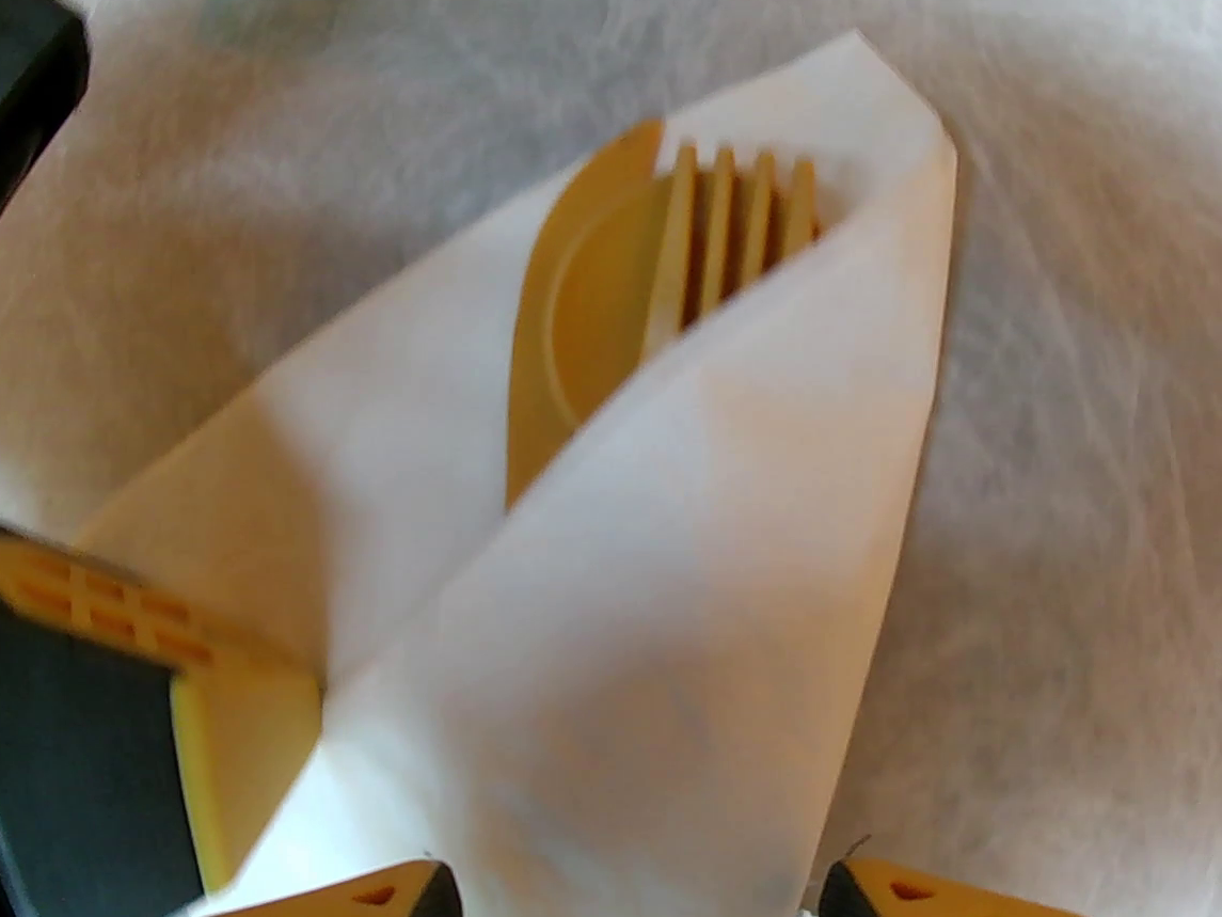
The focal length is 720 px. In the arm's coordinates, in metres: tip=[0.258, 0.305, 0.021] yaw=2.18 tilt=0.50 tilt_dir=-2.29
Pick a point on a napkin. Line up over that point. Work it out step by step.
Napkin: at (594, 697)
Going straight down, the gripper lands at: (644, 859)
Offset right in the picture ≈ -0.006 m
Offset up in the picture ≈ 0.024 m
Picture right, in the arm's axes = (cos(yaw), sin(yaw)) = (cos(2.18), sin(2.18)) = (-0.572, 0.820)
Picture up, in the arm's axes = (-sin(yaw), cos(yaw)) = (-0.820, -0.572)
Move = offset right × picture right + offset up × picture up = -0.006 × (-0.572, 0.820) + 0.024 × (-0.820, -0.572) = (-0.016, -0.019) m
Target = tip + move = (0.258, 0.305) + (-0.016, -0.019) = (0.242, 0.286) m
Length of the move = √((-0.016)² + (-0.019)²) = 0.025 m
Lined up before the move (within 0.02 m)? 0.025 ≥ 0.02, so no
